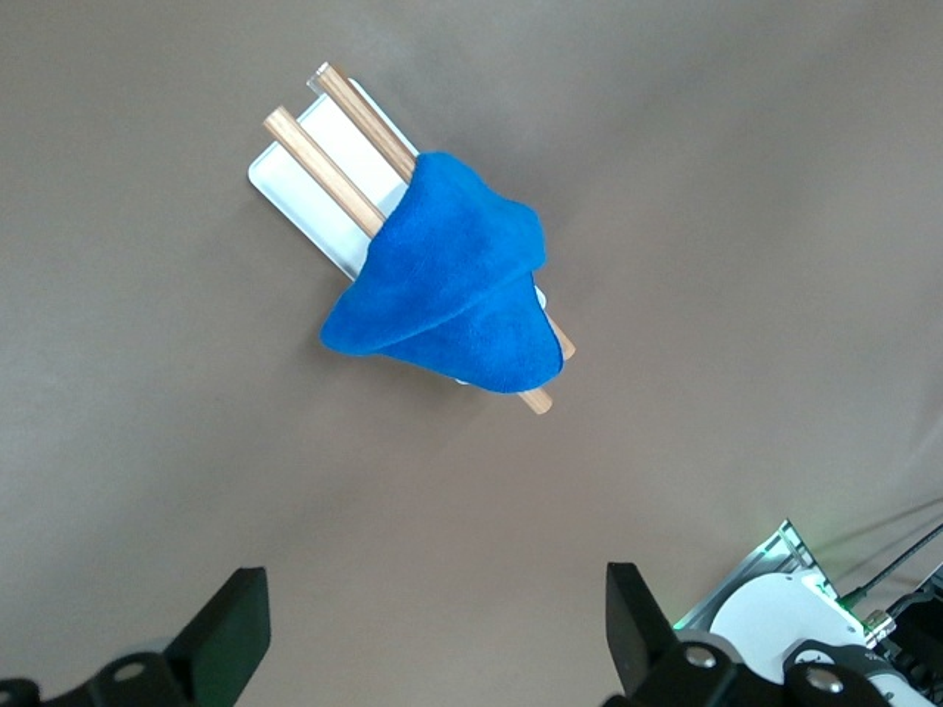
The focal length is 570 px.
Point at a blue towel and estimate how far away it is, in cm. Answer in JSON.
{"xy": [439, 301], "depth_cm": 32.6}
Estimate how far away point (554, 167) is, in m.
0.480
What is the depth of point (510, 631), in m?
0.577
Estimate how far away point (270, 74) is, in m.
0.404
